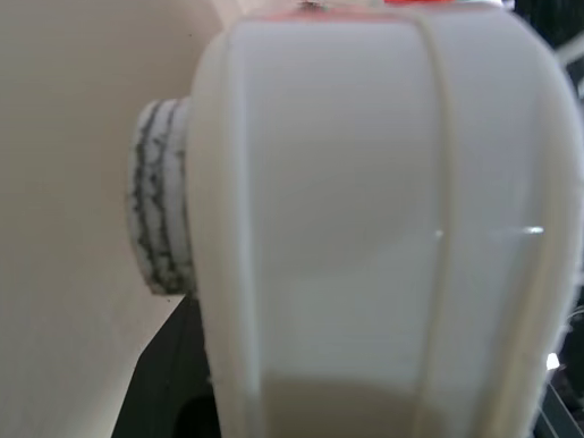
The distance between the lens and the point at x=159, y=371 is seven centimetres.
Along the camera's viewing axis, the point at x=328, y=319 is five centimetres out.
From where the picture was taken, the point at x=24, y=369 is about eight centimetres away.
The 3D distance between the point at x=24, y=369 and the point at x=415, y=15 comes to nine centimetres.
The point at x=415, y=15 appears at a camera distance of six centimetres.
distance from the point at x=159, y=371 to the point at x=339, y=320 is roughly three centimetres
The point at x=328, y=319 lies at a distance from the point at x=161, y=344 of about three centimetres.
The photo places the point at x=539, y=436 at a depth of six centimetres.
